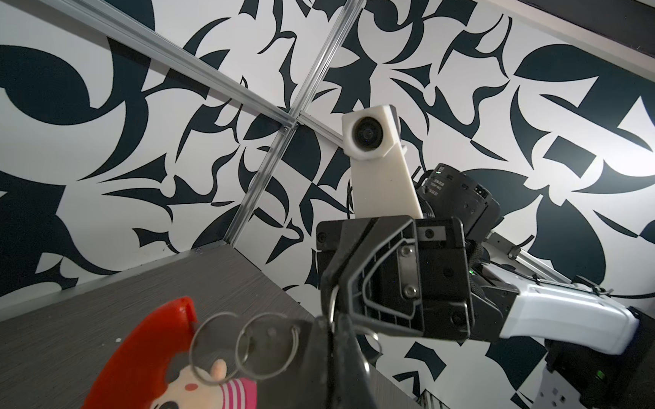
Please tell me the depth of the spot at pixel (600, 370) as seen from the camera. 324 millimeters
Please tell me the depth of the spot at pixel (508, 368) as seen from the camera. 698 millimeters
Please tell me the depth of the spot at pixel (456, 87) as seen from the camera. 677 millimeters
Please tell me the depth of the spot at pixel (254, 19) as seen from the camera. 480 millimeters
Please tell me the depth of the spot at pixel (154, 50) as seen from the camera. 338 millimeters
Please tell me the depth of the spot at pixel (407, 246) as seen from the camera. 154 millimeters
